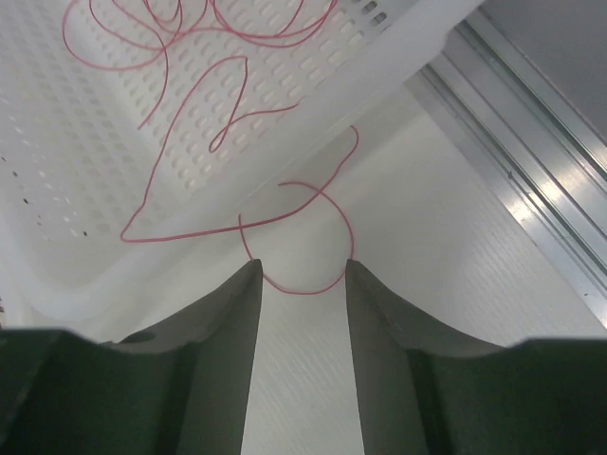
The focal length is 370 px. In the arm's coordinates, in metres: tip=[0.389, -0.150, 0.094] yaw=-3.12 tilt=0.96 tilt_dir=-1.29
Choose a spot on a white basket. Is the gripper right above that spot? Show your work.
White basket: at (77, 161)
Where the gripper would land: (349, 265)
Error right in the image ≈ -0.150 m
Error up in the image ≈ 0.062 m
Image right, in the arm's axes = (cos(yaw), sin(yaw)) = (cos(-3.12), sin(-3.12)) = (-1.000, -0.022)
Image up, in the arm's axes = (-sin(yaw), cos(yaw)) = (0.022, -1.000)
Move = error right × image right + error up × image up = -0.150 × (-1.000, -0.022) + 0.062 × (0.022, -1.000) = (0.151, -0.059) m
Target = tip + move = (0.389, -0.150) + (0.151, -0.059) = (0.540, -0.209) m
Length of the move = √(0.151² + (-0.059)²) = 0.162 m
Lined up (within 0.02 m)? 0.162 ≥ 0.02, so no
